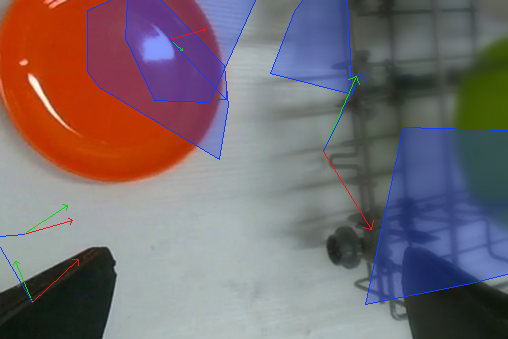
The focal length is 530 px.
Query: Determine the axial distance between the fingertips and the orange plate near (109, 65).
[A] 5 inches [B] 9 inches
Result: [B]
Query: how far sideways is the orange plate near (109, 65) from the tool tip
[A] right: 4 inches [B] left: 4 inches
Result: [B]
